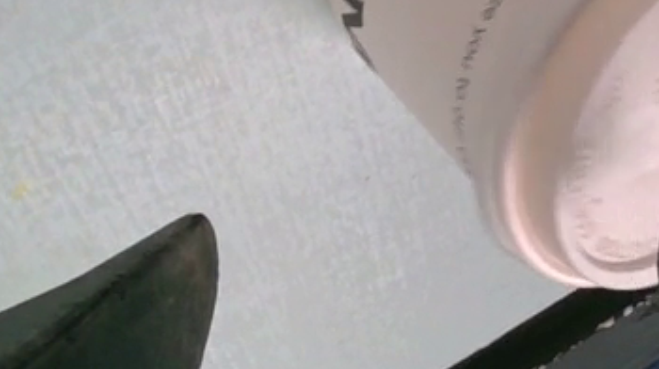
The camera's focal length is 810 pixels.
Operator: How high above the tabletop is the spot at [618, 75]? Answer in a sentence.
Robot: It's 118 millimeters up.
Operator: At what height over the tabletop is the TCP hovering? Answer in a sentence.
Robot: I'd estimate 110 millimeters.
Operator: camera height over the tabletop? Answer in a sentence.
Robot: It's 212 millimeters up.
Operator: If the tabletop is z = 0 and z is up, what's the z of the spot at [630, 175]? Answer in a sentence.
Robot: It's 119 millimeters up.
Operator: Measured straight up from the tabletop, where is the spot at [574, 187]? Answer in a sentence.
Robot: It's 119 millimeters up.
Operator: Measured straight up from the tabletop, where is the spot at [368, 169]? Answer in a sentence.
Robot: It's 0 millimeters up.
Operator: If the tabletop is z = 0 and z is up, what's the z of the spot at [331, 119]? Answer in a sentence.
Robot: Its height is 0 millimeters.
